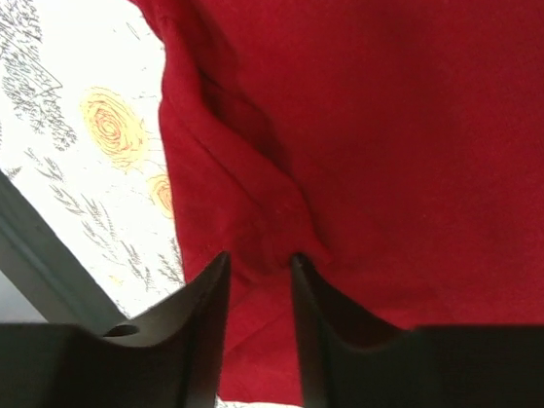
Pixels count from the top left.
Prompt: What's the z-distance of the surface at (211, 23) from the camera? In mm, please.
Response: The camera is 119 mm from the surface at (211, 23).

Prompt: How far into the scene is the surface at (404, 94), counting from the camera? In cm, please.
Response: Close to 10.8 cm.

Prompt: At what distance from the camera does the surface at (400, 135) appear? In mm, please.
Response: About 114 mm.

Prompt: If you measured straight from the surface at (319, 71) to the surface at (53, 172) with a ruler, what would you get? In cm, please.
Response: Just about 16.5 cm.

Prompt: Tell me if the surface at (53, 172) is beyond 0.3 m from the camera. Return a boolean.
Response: false

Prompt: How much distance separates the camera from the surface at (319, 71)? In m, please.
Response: It's about 0.113 m away.

